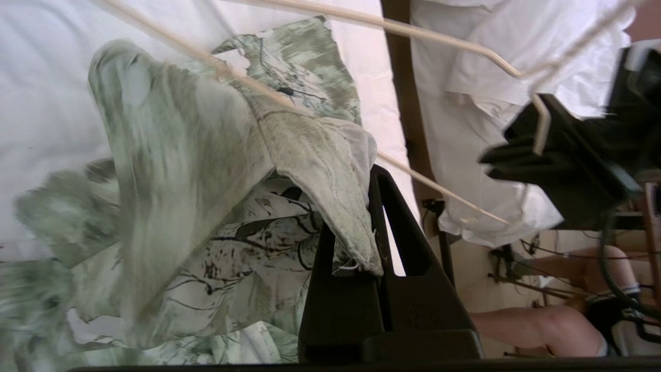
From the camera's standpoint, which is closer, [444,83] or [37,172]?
[37,172]

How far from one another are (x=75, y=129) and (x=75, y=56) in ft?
0.238

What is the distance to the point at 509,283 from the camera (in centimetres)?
204.6

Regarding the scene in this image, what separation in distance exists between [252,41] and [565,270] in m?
2.031

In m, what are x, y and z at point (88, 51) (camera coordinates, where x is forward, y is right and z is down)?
(0.323, -0.234, -0.135)

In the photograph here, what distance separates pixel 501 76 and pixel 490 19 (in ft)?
0.479

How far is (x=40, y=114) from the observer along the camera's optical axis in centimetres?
28.4

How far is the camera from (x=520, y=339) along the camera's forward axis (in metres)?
1.204

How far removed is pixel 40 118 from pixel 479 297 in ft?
6.553

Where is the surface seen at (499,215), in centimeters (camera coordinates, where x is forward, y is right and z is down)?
(101.5, 51.4, 7.4)

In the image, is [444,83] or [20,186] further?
[444,83]

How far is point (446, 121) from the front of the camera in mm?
994

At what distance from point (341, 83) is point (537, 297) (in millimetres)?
2299

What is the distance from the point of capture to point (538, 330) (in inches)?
45.96

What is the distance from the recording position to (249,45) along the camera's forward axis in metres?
0.391

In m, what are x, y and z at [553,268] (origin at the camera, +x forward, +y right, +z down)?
(1.824, 1.226, 0.426)

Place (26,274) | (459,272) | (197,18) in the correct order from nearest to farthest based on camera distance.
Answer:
(26,274)
(197,18)
(459,272)

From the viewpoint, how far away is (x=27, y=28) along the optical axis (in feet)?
0.946

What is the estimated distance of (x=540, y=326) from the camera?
117.0 cm

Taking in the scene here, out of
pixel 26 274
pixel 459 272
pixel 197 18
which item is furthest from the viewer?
pixel 459 272

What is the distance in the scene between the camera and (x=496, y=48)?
2.821ft

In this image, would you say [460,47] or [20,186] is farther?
[460,47]

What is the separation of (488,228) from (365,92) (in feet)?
2.454
